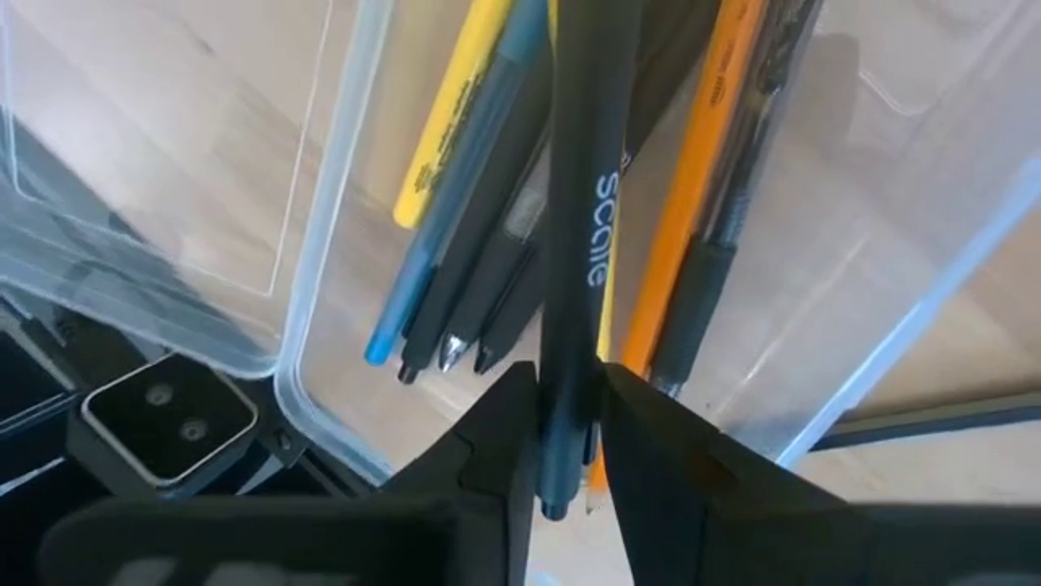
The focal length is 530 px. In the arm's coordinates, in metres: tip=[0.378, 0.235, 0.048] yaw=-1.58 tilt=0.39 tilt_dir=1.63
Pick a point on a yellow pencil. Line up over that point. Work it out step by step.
Yellow pencil: pixel (467, 51)
Spot straight below the gripper: (571, 381)
Error right in the image ≈ -0.042 m
Error up in the image ≈ 0.065 m
Image right, in the arm's axes = (cos(yaw), sin(yaw)) = (cos(-1.58), sin(-1.58)) = (-0.009, -1.000)
Image up, in the arm's axes = (-sin(yaw), cos(yaw)) = (1.000, -0.009)
Move = error right × image right + error up × image up = -0.042 × (-0.009, -1.000) + 0.065 × (1.000, -0.009) = (0.065, 0.041) m
Goal = tip + move = (0.378, 0.235) + (0.065, 0.041) = (0.443, 0.276) m
Length of the move = √(0.065² + 0.041²) = 0.077 m
Lined up before the move (within 0.02 m)? 0.077 ≥ 0.02, so no
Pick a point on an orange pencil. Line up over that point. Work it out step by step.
Orange pencil: pixel (667, 249)
Spot straight below the gripper: (571, 381)
Error right in the image ≈ 0.014 m
Error up in the image ≈ 0.023 m
Image right, in the arm's axes = (cos(yaw), sin(yaw)) = (cos(-1.58), sin(-1.58)) = (-0.009, -1.000)
Image up, in the arm's axes = (-sin(yaw), cos(yaw)) = (1.000, -0.009)
Move = error right × image right + error up × image up = 0.014 × (-0.009, -1.000) + 0.023 × (1.000, -0.009) = (0.023, -0.014) m
Goal = tip + move = (0.378, 0.235) + (0.023, -0.014) = (0.401, 0.221) m
Length of the move = √(0.023² + (-0.014)²) = 0.027 m
Lined up before the move (within 0.02 m)? 0.027 ≥ 0.02, so no
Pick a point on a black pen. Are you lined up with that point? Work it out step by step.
Black pen: pixel (713, 243)
Spot straight below the gripper: (571, 381)
Error right in the image ≈ 0.023 m
Error up in the image ≈ 0.025 m
Image right, in the arm's axes = (cos(yaw), sin(yaw)) = (cos(-1.58), sin(-1.58)) = (-0.009, -1.000)
Image up, in the arm's axes = (-sin(yaw), cos(yaw)) = (1.000, -0.009)
Move = error right × image right + error up × image up = 0.023 × (-0.009, -1.000) + 0.025 × (1.000, -0.009) = (0.025, -0.023) m
Goal = tip + move = (0.378, 0.235) + (0.025, -0.023) = (0.403, 0.212) m
Length of the move = √(0.025² + (-0.023)²) = 0.034 m
Lined up (within 0.02 m)? 0.034 ≥ 0.02, so no
